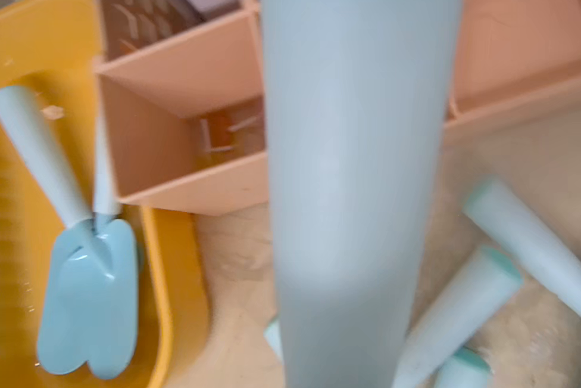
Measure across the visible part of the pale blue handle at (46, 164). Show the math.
True span ≈ 10.0 cm
Edges: (5, 87), (77, 223)
Span in the image = √((77 − 5)² + (223 − 87)²) = 154 px
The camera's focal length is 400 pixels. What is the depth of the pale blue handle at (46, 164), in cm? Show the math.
Depth = focal length × true span ÷ span in the image = 400 × 10.0 ÷ 154 = 26.0 cm
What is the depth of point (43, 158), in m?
0.277
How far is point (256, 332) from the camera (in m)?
0.265
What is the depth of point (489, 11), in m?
0.224
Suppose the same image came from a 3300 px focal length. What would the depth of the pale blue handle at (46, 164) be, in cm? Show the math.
Depth = focal length × true span ÷ span in the image = 3300 × 10.0 ÷ 154 = 214.3 cm
